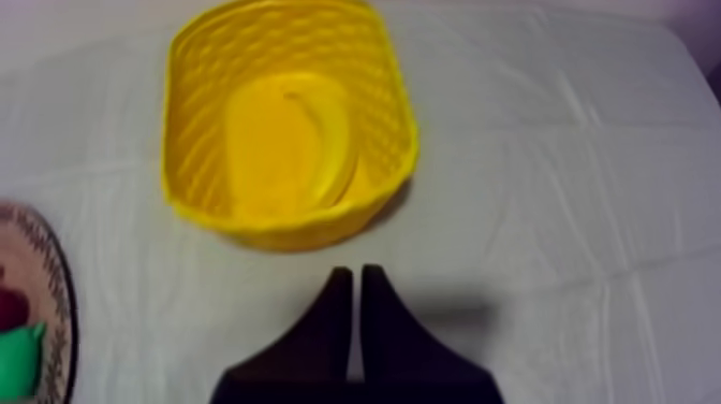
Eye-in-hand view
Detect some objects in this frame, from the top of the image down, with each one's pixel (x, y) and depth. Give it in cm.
- yellow basket: [227, 46], 35.3 cm
- patterned plate: [33, 262], 31.5 cm

